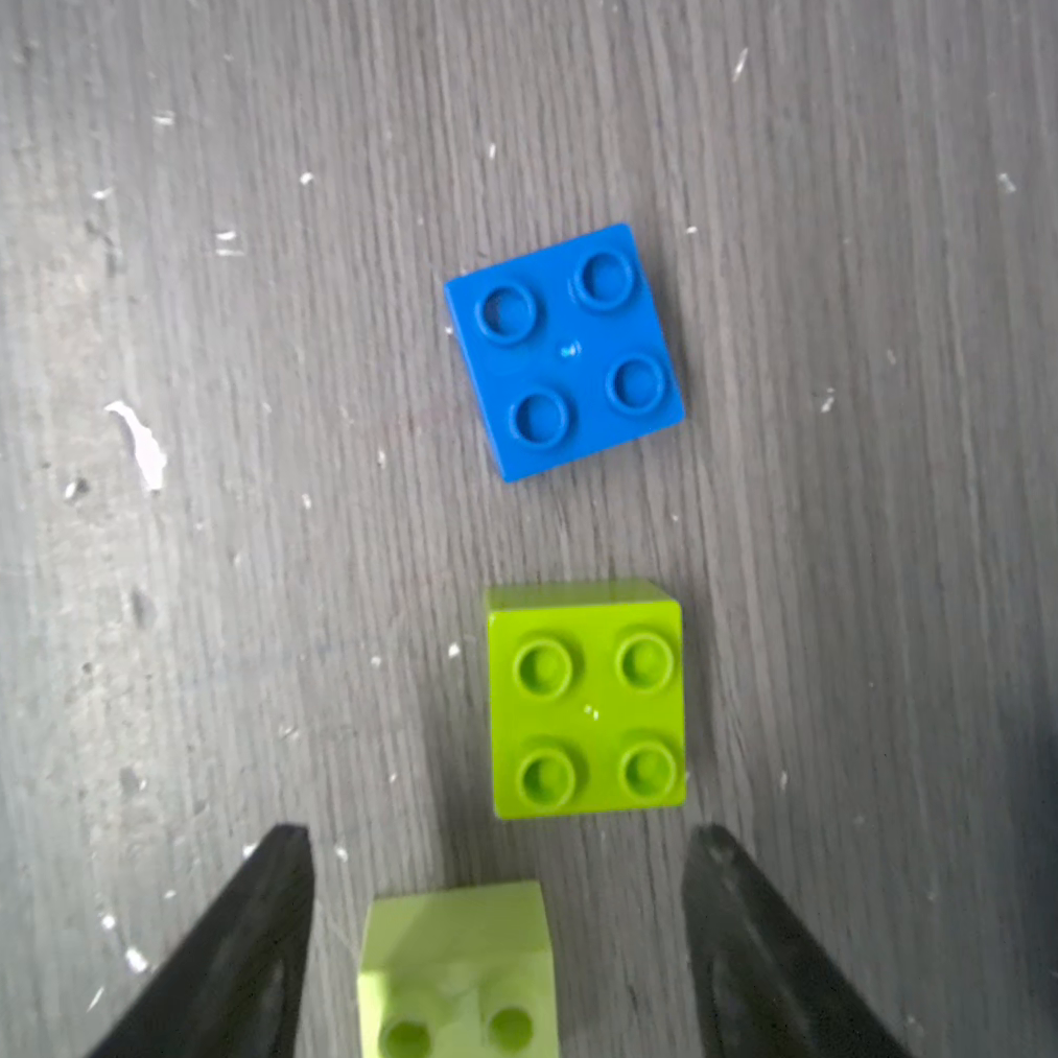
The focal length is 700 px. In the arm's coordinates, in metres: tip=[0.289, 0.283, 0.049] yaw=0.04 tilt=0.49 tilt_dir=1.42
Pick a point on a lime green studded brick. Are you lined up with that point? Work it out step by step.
Lime green studded brick: at (585, 698)
Going straight down, the gripper lands at: (515, 808)
Gap right in the image ≈ 0.012 m
Gap up in the image ≈ 0.016 m
Image right, in the arm's axes = (cos(yaw), sin(yaw)) = (cos(0.04), sin(0.04)) = (0.999, 0.040)
Image up, in the arm's axes = (-sin(yaw), cos(yaw)) = (-0.040, 0.999)
Move = gap right × image right + gap up × image up = 0.012 × (0.999, 0.040) + 0.016 × (-0.040, 0.999) = (0.011, 0.016) m
Goal = tip + move = (0.289, 0.283) + (0.011, 0.016) = (0.300, 0.299) m
Distance to move = √(0.011² + 0.016²) = 0.019 m
Lined up (within 0.02 m)? 0.019 < 0.02, so yes
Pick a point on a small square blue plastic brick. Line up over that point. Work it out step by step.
Small square blue plastic brick: at (563, 355)
Going straight down, the gripper lands at: (515, 808)
Gap right in the image ≈ 0.008 m
Gap up in the image ≈ 0.067 m
Image right, in the arm's axes = (cos(yaw), sin(yaw)) = (cos(0.04), sin(0.04)) = (0.999, 0.040)
Image up, in the arm's axes = (-sin(yaw), cos(yaw)) = (-0.040, 0.999)
Move = gap right × image right + gap up × image up = 0.008 × (0.999, 0.040) + 0.067 × (-0.040, 0.999) = (0.005, 0.067) m
Goal = tip + move = (0.289, 0.283) + (0.005, 0.067) = (0.294, 0.350) m
Distance to move = √(0.005² + 0.067²) = 0.067 m
Already lined up (within 0.02 m)? 0.067 ≥ 0.02, so no
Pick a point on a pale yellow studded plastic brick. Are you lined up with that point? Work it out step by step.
Pale yellow studded plastic brick: at (456, 979)
Going straight down, the gripper lands at: (515, 808)
Gap right in the image ≈ -0.008 m
Gap up in the image ≈ -0.026 m
Image right, in the arm's axes = (cos(yaw), sin(yaw)) = (cos(0.04), sin(0.04)) = (0.999, 0.040)
Image up, in the arm's axes = (-sin(yaw), cos(yaw)) = (-0.040, 0.999)
Move = gap right × image right + gap up × image up = -0.008 × (0.999, 0.040) + (-0.026) × (-0.040, 0.999) = (-0.007, -0.026) m
Goal = tip + move = (0.289, 0.283) + (-0.007, -0.026) = (0.282, 0.257) m
Distance to move = √((-0.007)² + (-0.026)²) = 0.027 m
Lined up (within 0.02 m)? 0.027 ≥ 0.02, so no
